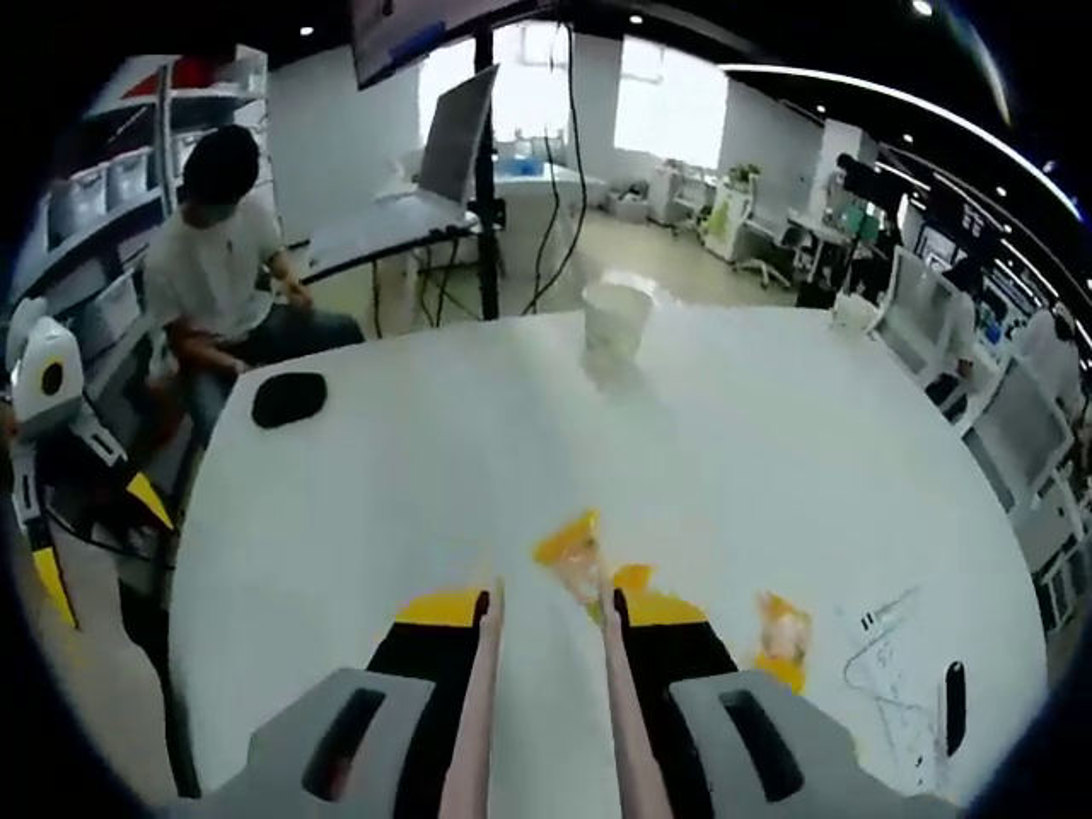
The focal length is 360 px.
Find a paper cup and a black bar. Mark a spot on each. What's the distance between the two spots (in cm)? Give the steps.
Paper cup: at (616, 307), depth ~ 33.7 cm
Black bar: at (490, 255), depth ~ 65.1 cm
Gap in the image plane ~ 28.6 cm
Depth gap = 65.1 - 33.7 = 31.4 cm
Distance = sqrt(gap in the image plane**2 + depth gap**2) = sqrt(28.6**2 + 31.4**2) = 42.5 cm
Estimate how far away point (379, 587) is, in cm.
21.4
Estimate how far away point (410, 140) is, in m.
2.709
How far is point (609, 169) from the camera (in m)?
3.712
